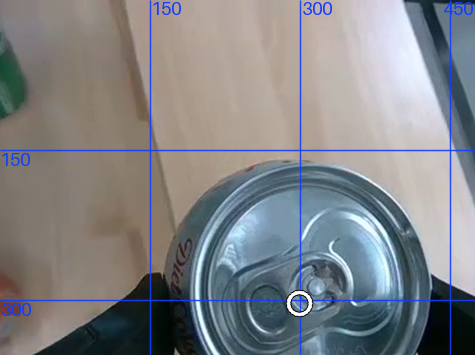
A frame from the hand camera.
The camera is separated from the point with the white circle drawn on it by 91 millimeters.
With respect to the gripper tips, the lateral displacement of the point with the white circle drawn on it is 3 millimeters to the left.
